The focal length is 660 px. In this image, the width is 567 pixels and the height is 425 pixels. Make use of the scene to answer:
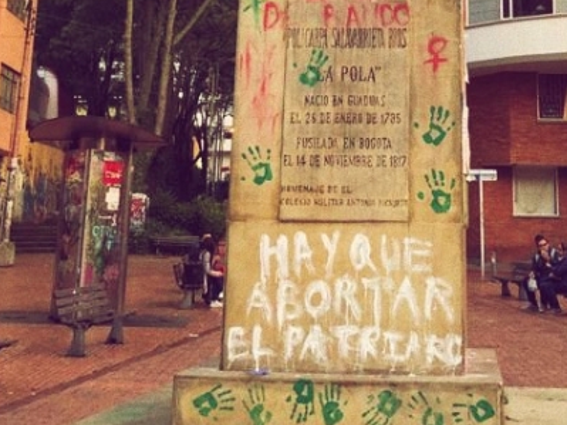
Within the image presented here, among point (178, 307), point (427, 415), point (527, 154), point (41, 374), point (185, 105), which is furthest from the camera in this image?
point (185, 105)

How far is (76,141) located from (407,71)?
964 cm

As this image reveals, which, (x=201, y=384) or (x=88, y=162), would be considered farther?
(x=88, y=162)

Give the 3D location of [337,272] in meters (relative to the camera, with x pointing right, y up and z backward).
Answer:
(0.34, -0.37, -4.12)

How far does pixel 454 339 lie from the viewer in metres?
3.90

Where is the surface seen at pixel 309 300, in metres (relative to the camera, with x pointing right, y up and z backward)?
(0.16, -0.55, -4.12)

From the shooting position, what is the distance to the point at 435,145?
4.12m

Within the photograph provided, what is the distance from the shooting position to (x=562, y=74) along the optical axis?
25.6 meters

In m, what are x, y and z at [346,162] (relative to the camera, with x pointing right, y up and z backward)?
(0.40, 0.32, -4.21)

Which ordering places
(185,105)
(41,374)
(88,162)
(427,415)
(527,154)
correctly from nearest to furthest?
(427,415) < (41,374) < (88,162) < (527,154) < (185,105)

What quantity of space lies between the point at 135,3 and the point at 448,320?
105 ft

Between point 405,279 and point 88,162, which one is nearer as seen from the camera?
point 405,279

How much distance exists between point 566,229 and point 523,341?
16180mm

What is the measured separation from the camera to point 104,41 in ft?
120

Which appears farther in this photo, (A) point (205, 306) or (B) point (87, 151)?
(A) point (205, 306)

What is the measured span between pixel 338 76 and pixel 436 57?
2.09 feet

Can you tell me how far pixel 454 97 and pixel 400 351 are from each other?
1629mm

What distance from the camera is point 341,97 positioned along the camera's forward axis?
14.0 feet

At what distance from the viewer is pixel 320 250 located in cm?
416

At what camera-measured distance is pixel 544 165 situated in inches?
990

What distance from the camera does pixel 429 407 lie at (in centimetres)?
367

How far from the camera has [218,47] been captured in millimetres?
35408

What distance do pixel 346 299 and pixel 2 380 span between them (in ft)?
18.6
